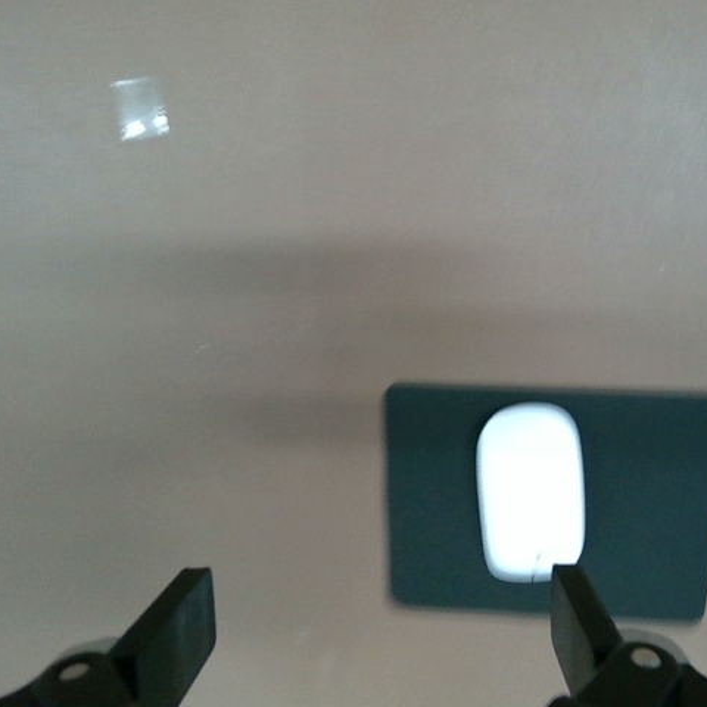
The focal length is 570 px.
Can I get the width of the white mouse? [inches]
2.4

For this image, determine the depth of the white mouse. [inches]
13.1

